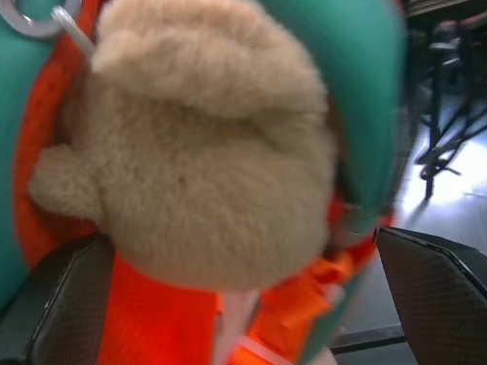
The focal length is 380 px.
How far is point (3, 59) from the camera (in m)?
0.067
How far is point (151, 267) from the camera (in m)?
0.087
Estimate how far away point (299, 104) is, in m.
0.075
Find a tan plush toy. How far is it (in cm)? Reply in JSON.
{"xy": [198, 158], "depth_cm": 8.0}
